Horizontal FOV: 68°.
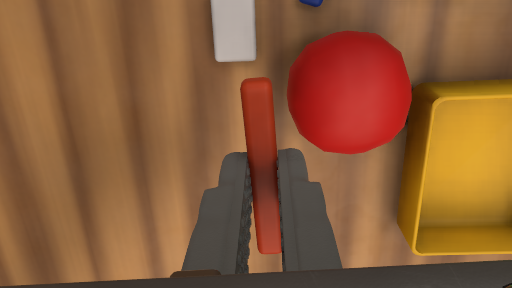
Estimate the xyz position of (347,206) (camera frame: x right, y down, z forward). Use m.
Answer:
(0.073, 0.050, 0.305)

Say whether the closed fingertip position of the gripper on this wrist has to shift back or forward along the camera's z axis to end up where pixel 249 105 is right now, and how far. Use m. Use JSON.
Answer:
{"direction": "back", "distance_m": 0.022}

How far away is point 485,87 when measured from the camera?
24.2cm

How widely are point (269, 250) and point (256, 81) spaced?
76 mm

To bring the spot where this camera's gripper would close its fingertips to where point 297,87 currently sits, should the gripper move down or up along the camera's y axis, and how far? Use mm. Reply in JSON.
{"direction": "up", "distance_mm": 43}

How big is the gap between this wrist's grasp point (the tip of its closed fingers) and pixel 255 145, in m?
0.019

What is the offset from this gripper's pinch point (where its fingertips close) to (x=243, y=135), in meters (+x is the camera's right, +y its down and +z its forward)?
(-0.013, -0.018, 0.119)

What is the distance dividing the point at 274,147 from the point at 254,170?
0.013 m

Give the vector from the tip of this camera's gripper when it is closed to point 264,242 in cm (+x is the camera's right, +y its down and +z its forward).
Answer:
(0.0, 3.2, 0.3)

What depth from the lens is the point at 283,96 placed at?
270 mm

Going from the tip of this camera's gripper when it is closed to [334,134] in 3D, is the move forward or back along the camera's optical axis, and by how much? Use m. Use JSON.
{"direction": "forward", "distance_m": 0.045}

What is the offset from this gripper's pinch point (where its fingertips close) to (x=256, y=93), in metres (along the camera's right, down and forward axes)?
(-0.003, -0.030, -0.024)

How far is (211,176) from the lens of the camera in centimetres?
29.7

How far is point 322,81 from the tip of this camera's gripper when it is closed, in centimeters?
6.5

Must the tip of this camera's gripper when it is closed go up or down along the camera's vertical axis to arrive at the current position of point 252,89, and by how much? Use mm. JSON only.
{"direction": "up", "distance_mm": 31}

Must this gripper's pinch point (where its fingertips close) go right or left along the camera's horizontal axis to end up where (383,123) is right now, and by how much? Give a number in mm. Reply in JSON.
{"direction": "right", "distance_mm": 65}

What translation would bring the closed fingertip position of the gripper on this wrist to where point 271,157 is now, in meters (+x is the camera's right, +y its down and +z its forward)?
(0.002, -0.006, -0.013)

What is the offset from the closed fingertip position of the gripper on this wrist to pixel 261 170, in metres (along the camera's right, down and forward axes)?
(-0.001, -0.001, -0.011)

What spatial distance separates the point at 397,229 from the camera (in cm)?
31.2
